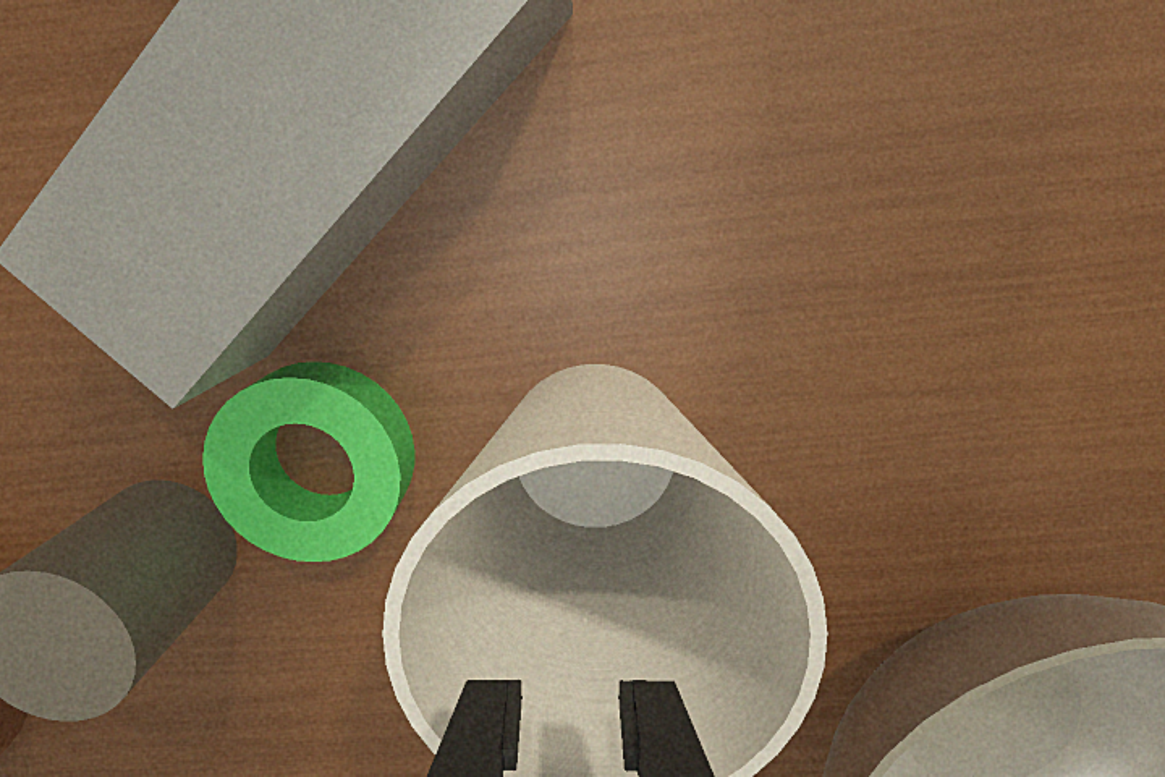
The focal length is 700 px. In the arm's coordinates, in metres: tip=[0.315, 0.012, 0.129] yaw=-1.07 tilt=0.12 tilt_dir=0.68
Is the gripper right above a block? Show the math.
Block: at (256, 169)
Going straight down, the gripper lands at: (577, 445)
Offset right in the image: about -0.069 m
Offset up in the image: about 0.084 m
Image right, in the arm's axes = (cos(yaw), sin(yaw)) = (cos(-1.07), sin(-1.07)) = (0.480, -0.877)
Image up, in the arm's axes = (-sin(yaw), cos(yaw)) = (0.877, 0.480)
Move = offset right * image right + offset up * image up = -0.069 * (0.480, -0.877) + 0.084 * (0.877, 0.480) = (0.041, 0.101) m
New position = tip + move = (0.315, 0.012) + (0.041, 0.101) = (0.356, 0.113) m
Length of the move = sqrt(0.041^2 + 0.101^2) = 0.109 m
Lined up (within 0.02 m)? 0.109 >= 0.02, so no
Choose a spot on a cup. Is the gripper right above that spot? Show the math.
Cup: at (607, 585)
Going straight down, the gripper lands at: (577, 445)
Offset right in the image: about 0.010 m
Offset up in the image: about -0.033 m
Image right, in the arm's axes = (cos(yaw), sin(yaw)) = (cos(-1.07), sin(-1.07)) = (0.480, -0.877)
Image up, in the arm's axes = (-sin(yaw), cos(yaw)) = (0.877, 0.480)
Move = offset right * image right + offset up * image up = 0.010 * (0.480, -0.877) + (-0.033) * (0.877, 0.480) = (-0.024, -0.025) m
New position = tip + move = (0.315, 0.012) + (-0.024, -0.025) = (0.291, -0.013) m
Length of the move = sqrt((-0.024)^2 + (-0.025)^2) = 0.035 m
Lined up (within 0.02 m)? 0.035 >= 0.02, so no
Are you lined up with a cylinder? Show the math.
Cylinder: at (99, 601)
Going straight down, the gripper lands at: (577, 445)
Offset right in the image: about -0.123 m
Offset up in the image: about -0.024 m
Image right, in the arm's axes = (cos(yaw), sin(yaw)) = (cos(-1.07), sin(-1.07)) = (0.480, -0.877)
Image up, in the arm's axes = (-sin(yaw), cos(yaw)) = (0.877, 0.480)
Move = offset right * image right + offset up * image up = -0.123 * (0.480, -0.877) + (-0.024) * (0.877, 0.480) = (-0.080, 0.096) m
New position = tip + move = (0.315, 0.012) + (-0.080, 0.096) = (0.235, 0.108) m
Length of the move = sqrt((-0.080)^2 + 0.096^2) = 0.125 m
Lined up (within 0.02 m)? 0.125 >= 0.02, so no
